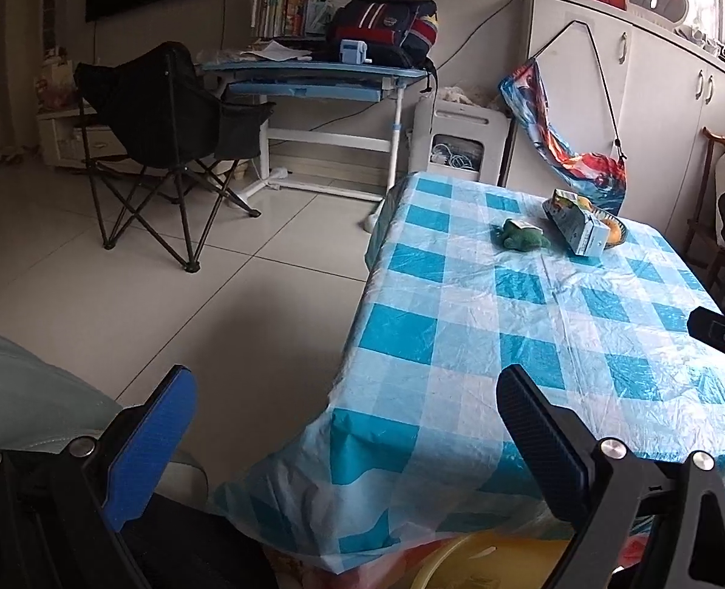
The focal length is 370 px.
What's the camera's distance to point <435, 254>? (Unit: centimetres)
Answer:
about 39.8 cm
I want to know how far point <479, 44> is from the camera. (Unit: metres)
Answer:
about 1.212 m
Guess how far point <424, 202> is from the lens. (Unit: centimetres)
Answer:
about 50.5 cm
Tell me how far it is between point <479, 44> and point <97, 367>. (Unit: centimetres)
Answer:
about 169.7 cm
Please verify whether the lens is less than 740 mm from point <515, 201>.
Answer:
yep
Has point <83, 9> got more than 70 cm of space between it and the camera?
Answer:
yep
